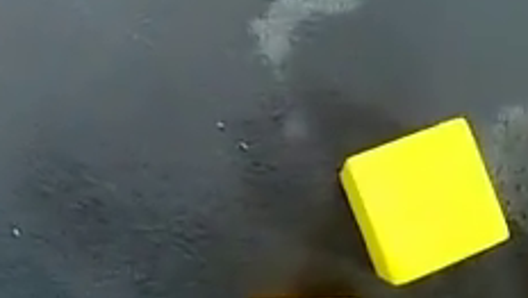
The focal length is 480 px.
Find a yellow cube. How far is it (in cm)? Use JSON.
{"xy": [422, 194], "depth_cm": 10.3}
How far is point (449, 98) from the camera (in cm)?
13.4
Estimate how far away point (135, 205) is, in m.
0.131
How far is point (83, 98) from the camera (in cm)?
13.2
